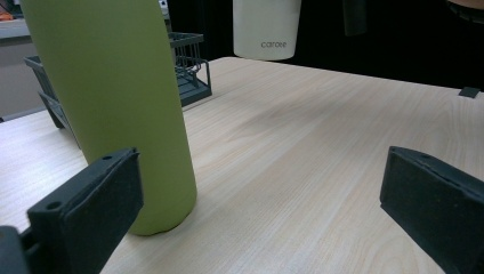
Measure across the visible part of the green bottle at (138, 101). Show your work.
True size ≈ 6.6 cm
Opposite edges: (69, 123), (177, 89)
Size in pixels = √((177 - 69)² + (123 - 89)²) = 113 px
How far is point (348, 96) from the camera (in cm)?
41.7
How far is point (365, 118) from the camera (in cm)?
34.3
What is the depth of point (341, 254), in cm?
16.6
